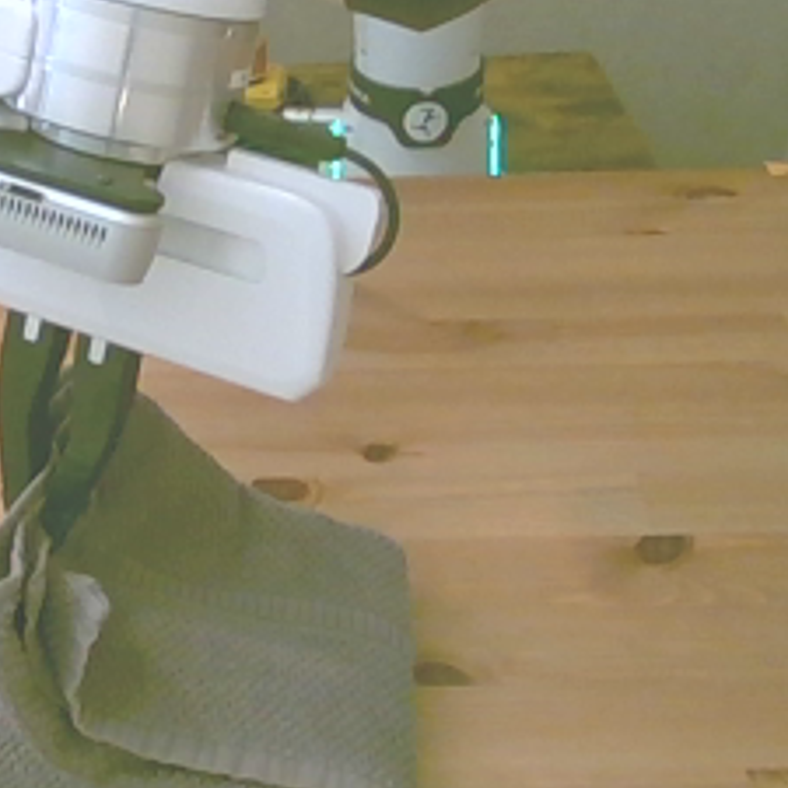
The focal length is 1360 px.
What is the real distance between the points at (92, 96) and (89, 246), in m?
0.07
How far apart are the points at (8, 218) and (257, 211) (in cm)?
9.7
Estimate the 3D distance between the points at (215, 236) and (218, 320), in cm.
3.0
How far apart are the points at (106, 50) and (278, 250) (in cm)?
9.0
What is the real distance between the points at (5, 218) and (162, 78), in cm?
9.0
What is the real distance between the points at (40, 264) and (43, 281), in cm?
0.7
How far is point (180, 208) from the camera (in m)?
0.48
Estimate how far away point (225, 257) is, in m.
0.48
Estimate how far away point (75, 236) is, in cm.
49.7
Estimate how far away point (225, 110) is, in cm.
47.9
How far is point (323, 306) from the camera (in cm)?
47.5
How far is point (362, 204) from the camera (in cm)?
47.5
